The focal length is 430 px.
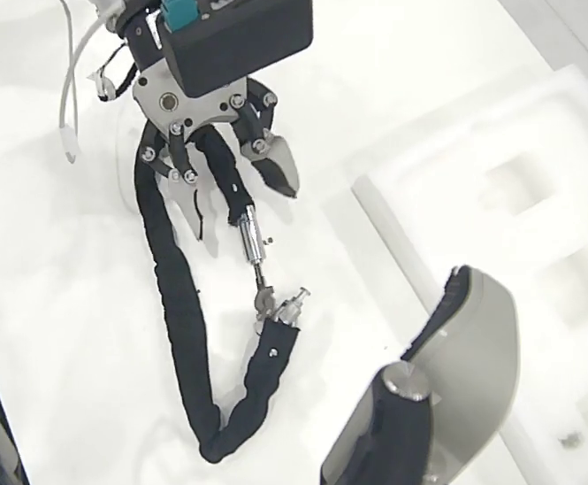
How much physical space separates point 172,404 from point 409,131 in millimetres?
332

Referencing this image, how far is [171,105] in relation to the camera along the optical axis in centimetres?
27.4

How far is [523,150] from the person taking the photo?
1.301ft

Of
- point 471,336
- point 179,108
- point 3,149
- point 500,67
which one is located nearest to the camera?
point 471,336

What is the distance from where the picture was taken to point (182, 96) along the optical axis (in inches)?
10.77

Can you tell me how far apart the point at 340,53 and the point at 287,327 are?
27.3 centimetres

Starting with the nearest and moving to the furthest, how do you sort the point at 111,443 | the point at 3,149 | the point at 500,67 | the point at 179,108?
the point at 179,108 < the point at 111,443 < the point at 3,149 < the point at 500,67

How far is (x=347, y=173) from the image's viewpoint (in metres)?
0.414

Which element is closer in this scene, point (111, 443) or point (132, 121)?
point (111, 443)

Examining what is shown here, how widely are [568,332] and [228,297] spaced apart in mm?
271

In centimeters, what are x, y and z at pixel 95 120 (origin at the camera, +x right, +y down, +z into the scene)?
(-20.2, -12.7, 40.5)

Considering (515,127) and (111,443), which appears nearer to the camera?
(111,443)

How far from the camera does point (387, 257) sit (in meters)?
0.400

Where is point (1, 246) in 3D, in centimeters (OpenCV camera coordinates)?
(-29.0, 0.2, 36.9)

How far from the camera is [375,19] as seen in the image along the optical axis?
1.474 ft

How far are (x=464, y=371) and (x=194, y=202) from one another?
32.6 centimetres

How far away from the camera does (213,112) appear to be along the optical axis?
0.928ft

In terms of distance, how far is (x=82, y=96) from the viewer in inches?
16.16

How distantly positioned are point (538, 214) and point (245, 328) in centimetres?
25.8

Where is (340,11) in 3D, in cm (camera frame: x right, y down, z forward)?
(4.5, -23.3, 44.9)

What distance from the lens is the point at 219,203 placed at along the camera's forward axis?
39.8 centimetres

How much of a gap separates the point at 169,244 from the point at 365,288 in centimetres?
17.8

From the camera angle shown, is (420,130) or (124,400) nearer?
(124,400)
